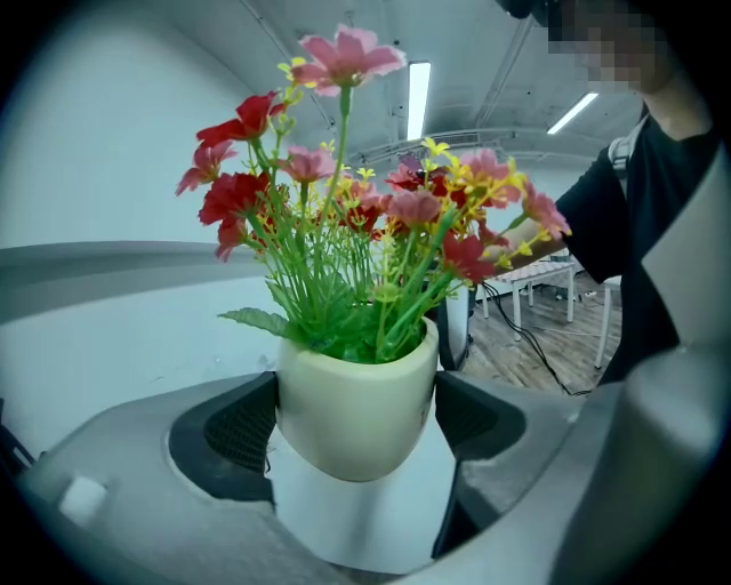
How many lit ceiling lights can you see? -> Two.
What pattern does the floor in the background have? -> A wood-grain plank pattern.
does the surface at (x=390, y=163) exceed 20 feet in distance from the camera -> no
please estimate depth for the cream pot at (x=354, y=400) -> 0.3 feet
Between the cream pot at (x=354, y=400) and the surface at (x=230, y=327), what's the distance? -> 3.4 feet
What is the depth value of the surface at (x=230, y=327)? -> 2.6 feet
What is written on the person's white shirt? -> The person's shirt is black, not white.
